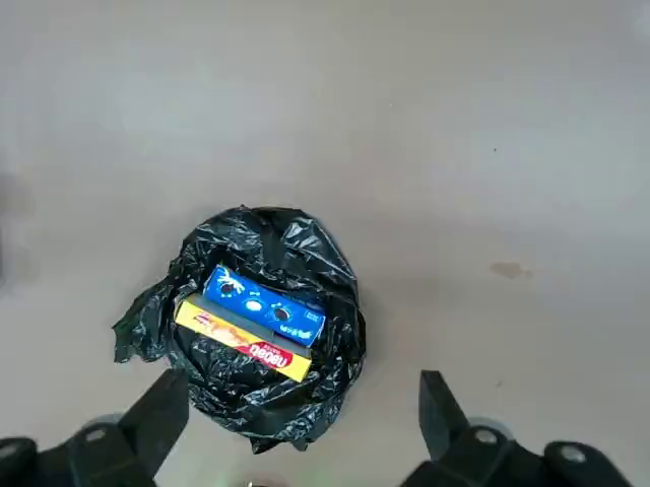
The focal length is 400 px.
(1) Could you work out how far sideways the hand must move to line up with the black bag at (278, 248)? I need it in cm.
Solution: Around 6.1 centimetres to the left.
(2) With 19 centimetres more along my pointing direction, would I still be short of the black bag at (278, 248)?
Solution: yes
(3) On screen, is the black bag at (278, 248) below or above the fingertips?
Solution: The black bag at (278, 248) appears above the fingertips in the picture.
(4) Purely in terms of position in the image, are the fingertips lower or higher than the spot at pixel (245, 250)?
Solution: The fingertips are lower in the image.
